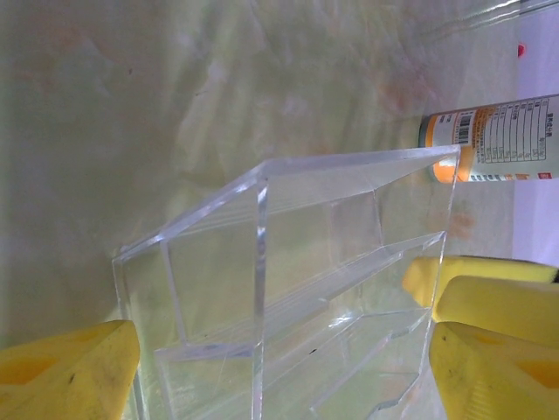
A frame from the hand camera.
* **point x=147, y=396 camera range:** 10.7 cm
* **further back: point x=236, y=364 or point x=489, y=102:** point x=489, y=102
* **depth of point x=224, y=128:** 12.7 cm
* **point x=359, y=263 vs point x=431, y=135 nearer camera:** point x=359, y=263
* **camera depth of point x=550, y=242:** 54.3 cm
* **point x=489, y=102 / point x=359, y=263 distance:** 33.3 cm
